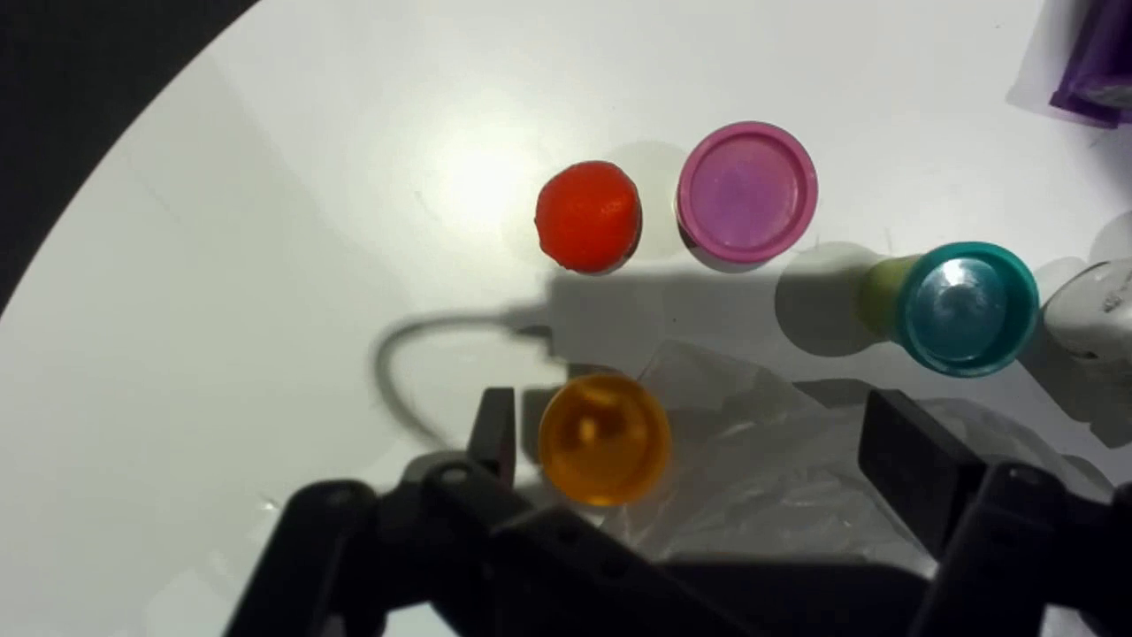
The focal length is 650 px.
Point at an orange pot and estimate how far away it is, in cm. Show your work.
Location: (606, 439)
Opposite edges: (599, 506), (610, 373)
Span in pixels = sqrt((610 - 599)**2 + (506 - 373)**2) = 133 px
Real span ~ 5.1 cm
Distance = focal length * real span / span in pixels = 650 * 5.1 / 133 = 24.9 cm
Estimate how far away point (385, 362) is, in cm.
30.3
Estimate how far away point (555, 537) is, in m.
0.091
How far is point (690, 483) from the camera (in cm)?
25.9
